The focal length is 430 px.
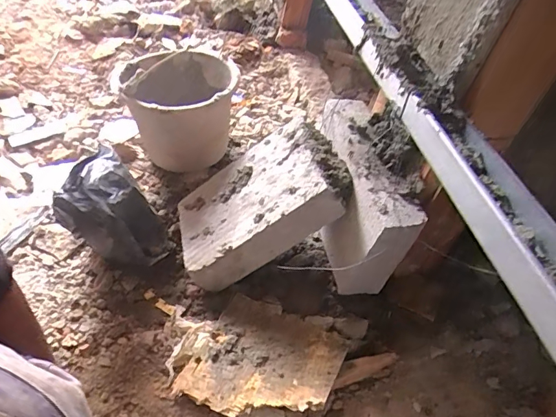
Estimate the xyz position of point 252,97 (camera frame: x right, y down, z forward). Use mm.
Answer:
(-67, -291, 1136)

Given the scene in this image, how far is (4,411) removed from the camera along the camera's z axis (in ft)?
0.780

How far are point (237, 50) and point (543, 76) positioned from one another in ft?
2.577

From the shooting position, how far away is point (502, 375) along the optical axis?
2.343 ft

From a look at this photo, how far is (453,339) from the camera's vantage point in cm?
72.8

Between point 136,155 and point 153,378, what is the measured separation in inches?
19.70

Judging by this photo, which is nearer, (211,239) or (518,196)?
(518,196)

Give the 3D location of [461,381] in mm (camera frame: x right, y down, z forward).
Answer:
(283, 268, 688)

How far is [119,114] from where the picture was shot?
3.344 ft

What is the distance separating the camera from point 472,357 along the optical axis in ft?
2.359

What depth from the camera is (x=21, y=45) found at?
110.6 cm

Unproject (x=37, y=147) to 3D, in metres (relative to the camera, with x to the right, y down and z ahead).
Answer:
(-0.528, -0.134, 0.931)

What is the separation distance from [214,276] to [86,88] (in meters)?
0.651

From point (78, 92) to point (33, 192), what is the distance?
0.338 m

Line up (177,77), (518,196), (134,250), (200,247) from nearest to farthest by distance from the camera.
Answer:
(518,196) < (134,250) < (200,247) < (177,77)

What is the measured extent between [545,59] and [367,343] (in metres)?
0.486

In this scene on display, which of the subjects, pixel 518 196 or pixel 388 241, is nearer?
pixel 518 196

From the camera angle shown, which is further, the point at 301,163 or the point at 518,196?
the point at 301,163

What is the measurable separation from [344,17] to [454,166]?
33.9 cm

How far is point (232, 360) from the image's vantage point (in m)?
0.648

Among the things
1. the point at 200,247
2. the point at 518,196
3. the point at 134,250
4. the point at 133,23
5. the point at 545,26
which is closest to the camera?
the point at 518,196

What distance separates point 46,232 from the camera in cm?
76.4

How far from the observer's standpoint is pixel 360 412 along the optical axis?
2.093 feet
